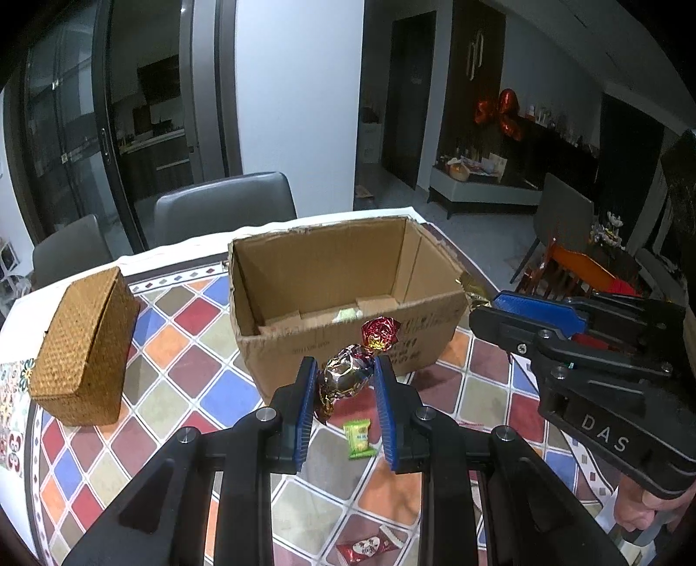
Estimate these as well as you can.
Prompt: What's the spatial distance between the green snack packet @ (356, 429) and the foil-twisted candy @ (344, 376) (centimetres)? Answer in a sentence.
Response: I get 19.5 centimeters.

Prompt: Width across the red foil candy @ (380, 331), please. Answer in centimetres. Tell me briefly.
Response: Probably around 1.7 centimeters.

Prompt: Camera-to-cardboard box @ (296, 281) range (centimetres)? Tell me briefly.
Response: Around 34.9 centimeters.

